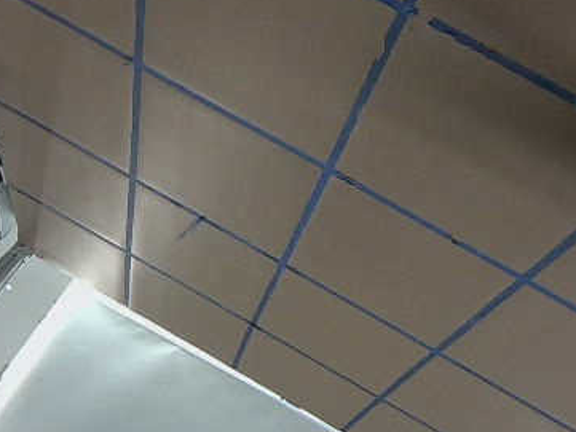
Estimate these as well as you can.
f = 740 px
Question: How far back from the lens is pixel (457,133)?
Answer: 66.8 cm

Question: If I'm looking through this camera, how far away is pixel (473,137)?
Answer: 66.3 cm

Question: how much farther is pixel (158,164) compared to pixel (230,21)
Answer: 25.4 cm

